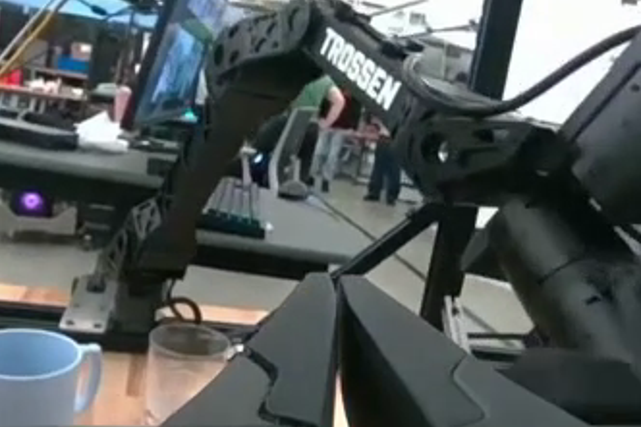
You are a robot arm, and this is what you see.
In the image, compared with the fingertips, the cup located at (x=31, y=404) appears lower.
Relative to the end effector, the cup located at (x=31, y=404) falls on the left.
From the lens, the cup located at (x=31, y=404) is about 43.4 cm away.
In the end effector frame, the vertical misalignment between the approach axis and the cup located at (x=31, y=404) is 23.2 cm down.
